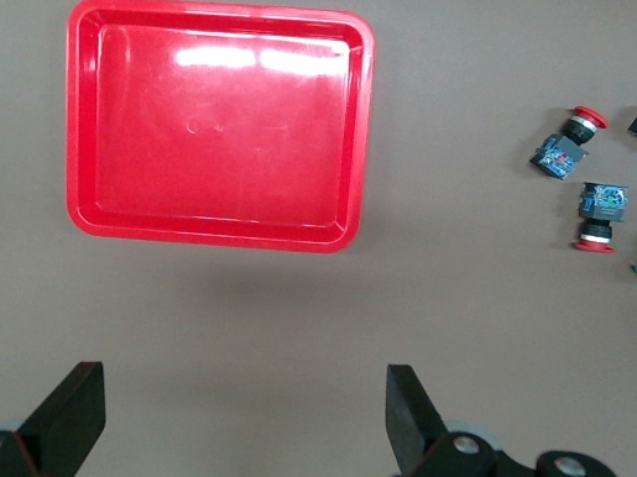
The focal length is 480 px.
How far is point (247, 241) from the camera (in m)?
0.542
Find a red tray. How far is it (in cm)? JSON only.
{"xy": [217, 116], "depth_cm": 54.9}
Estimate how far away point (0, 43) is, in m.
0.545
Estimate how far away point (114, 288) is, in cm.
58.6
